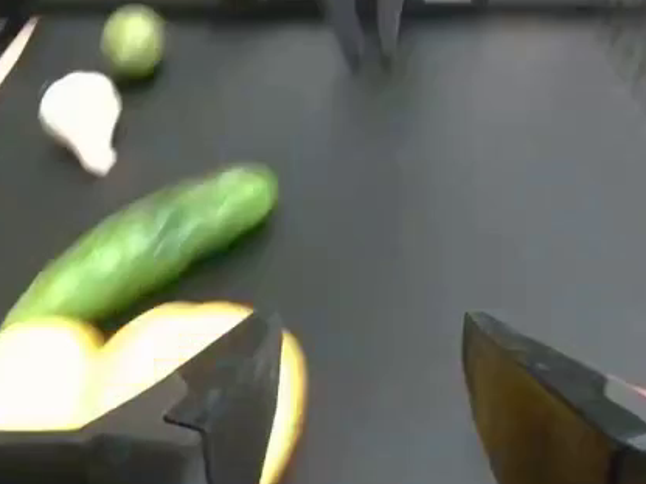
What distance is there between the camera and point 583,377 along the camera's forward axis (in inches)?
2.93

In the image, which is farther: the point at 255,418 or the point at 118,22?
the point at 118,22

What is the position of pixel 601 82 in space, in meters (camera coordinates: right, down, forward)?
(0.230, -0.132, 0.410)

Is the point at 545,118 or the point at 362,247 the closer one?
the point at 362,247

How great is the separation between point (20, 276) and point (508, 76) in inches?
15.20

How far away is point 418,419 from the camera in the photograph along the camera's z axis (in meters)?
0.235

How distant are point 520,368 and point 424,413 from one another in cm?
16.9

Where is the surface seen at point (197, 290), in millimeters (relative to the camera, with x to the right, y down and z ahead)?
(-70, 27, 284)

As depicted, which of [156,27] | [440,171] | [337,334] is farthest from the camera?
[156,27]

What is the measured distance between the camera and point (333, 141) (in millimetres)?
365

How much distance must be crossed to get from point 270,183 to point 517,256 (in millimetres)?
153

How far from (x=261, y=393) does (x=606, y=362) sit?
0.229 meters

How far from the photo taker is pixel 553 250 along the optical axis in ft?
0.978

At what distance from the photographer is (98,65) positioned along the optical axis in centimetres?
43.9

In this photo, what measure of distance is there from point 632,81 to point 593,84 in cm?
3.4

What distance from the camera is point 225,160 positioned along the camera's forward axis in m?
0.354

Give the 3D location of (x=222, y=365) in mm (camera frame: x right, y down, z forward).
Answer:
(-15, 19, 76)

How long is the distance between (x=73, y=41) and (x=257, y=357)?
1.603 ft

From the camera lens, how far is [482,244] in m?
0.303

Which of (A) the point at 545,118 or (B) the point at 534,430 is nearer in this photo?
(B) the point at 534,430

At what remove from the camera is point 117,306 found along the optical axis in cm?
26.0

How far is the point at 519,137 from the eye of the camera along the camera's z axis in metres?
0.366

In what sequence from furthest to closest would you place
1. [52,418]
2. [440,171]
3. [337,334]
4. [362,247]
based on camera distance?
[440,171], [362,247], [337,334], [52,418]
